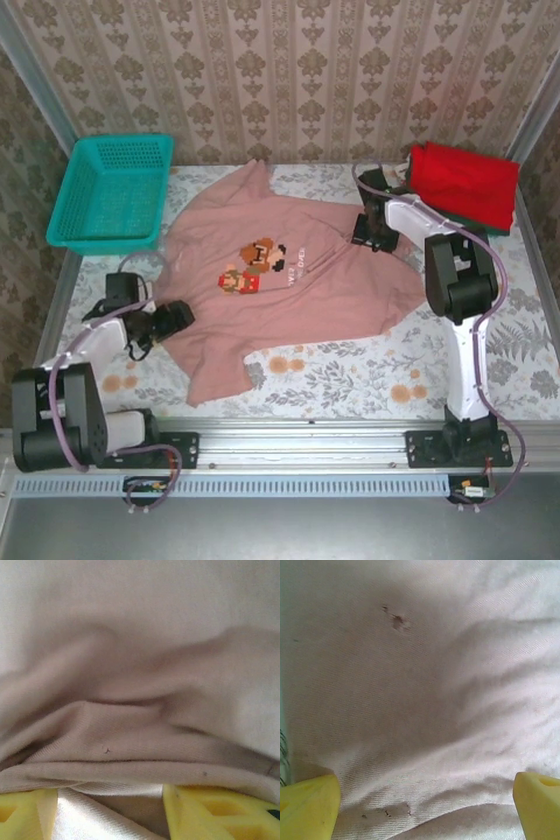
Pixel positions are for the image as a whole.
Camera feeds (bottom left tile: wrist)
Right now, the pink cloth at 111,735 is 2.4 centimetres from the gripper tips.
